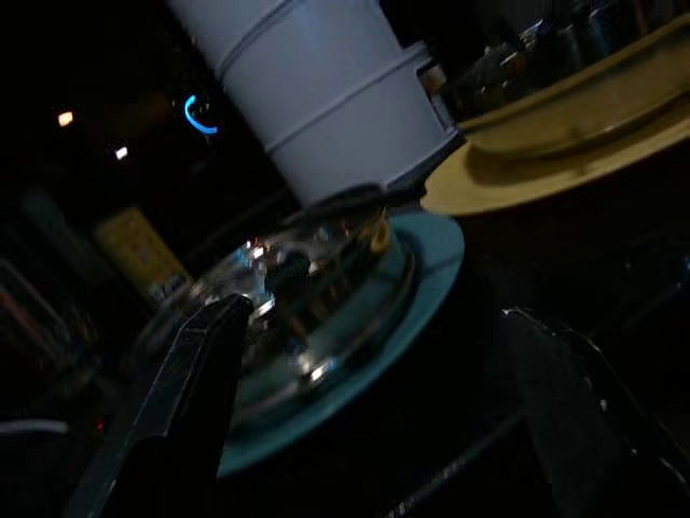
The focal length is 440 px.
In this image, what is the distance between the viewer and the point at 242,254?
0.298 meters

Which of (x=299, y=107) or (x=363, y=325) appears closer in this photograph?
(x=363, y=325)

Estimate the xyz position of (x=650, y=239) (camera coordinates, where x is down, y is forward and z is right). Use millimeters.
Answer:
(-5, 161, 114)

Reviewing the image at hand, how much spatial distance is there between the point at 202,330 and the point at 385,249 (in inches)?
5.19

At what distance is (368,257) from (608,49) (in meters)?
0.150

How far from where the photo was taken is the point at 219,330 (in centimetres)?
8.4

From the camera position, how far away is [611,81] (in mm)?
211

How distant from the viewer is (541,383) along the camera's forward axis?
3.38 inches

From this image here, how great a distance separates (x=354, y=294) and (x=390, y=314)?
1.8 cm

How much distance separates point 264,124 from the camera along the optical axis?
0.501 meters

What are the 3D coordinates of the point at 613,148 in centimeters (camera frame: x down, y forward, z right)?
(-5.4, 22.4, 13.8)

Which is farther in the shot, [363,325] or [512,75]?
[512,75]

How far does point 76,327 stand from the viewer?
0.419 meters

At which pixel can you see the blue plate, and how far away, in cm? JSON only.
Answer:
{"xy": [432, 269], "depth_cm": 20.5}

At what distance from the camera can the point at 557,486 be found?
0.079 m

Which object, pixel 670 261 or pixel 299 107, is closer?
pixel 670 261

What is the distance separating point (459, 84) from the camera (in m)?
0.263

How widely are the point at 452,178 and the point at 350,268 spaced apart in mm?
167
